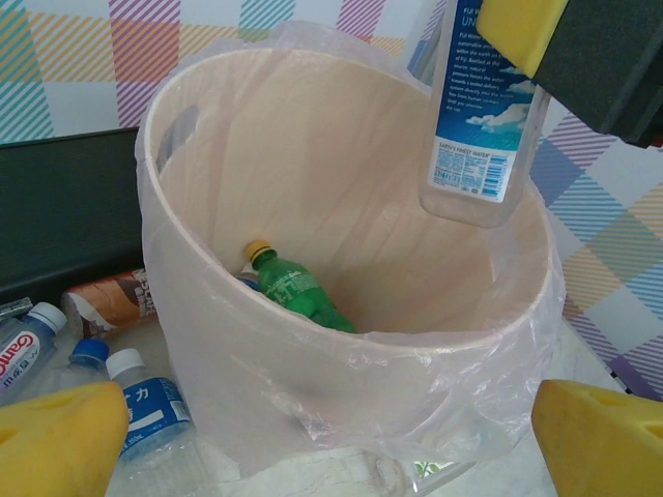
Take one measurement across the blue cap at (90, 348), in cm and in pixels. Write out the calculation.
Physical size ≈ 3.0 cm
Opposite edges: (75, 345), (108, 353)
Size in the image = √((108 − 75)² + (353 − 345)²) = 34 px
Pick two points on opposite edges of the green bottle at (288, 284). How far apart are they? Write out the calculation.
Physical size ≈ 14.9 cm
Opposite edges: (246, 256), (355, 328)
Size in the image = √((355 − 246)² + (328 − 256)²) = 131 px
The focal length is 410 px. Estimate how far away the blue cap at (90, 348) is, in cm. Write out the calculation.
Depth = focal length × physical size / size in the image = 410 × 3.0 / 34 = 36.2 cm
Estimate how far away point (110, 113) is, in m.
0.605
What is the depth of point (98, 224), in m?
0.434
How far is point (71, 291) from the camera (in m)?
0.383
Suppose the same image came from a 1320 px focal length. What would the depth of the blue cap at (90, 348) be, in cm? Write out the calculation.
Depth = focal length × physical size / size in the image = 1320 × 3.0 / 34 = 116.5 cm
